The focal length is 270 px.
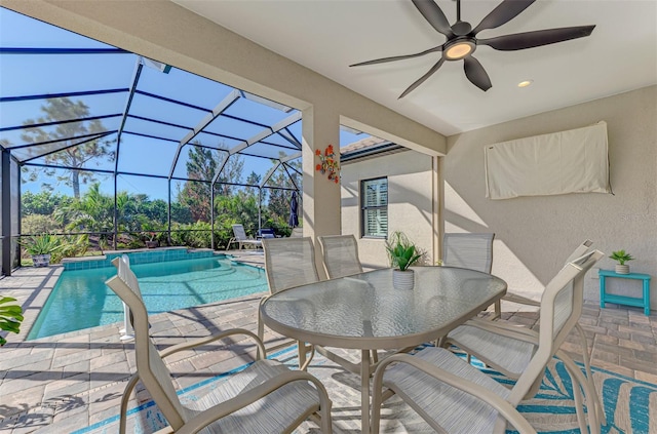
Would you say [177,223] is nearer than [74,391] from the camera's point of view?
No

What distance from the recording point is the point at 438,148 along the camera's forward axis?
5.50 meters

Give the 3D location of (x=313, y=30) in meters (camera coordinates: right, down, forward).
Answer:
(-0.14, -1.74, 2.53)

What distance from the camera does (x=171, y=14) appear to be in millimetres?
2207

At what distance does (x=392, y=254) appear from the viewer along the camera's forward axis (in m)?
2.23

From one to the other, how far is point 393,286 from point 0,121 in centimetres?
711

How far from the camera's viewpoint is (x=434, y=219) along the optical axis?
19.0 ft

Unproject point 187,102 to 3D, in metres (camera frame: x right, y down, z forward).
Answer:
(-2.64, -2.15, 5.07)

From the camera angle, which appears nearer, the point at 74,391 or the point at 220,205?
the point at 74,391

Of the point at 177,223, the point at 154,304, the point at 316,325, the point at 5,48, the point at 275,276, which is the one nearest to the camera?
the point at 316,325

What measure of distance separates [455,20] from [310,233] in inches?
100

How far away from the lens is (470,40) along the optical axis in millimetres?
2070

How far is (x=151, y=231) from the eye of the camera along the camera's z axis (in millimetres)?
9312

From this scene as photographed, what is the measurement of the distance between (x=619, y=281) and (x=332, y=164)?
4.43m

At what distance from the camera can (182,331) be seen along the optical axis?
9.33 feet

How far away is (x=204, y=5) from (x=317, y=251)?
261 centimetres

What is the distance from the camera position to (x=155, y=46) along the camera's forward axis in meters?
2.15

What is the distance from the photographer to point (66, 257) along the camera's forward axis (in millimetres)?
7840

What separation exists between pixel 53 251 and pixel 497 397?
10169mm

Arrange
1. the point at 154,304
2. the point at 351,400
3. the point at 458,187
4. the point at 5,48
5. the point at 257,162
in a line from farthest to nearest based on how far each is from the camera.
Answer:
the point at 257,162, the point at 458,187, the point at 154,304, the point at 5,48, the point at 351,400

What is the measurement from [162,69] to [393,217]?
16.8 feet

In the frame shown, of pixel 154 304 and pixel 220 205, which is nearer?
pixel 154 304

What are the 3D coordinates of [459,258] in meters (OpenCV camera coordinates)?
(1.48, 0.46, 3.07)
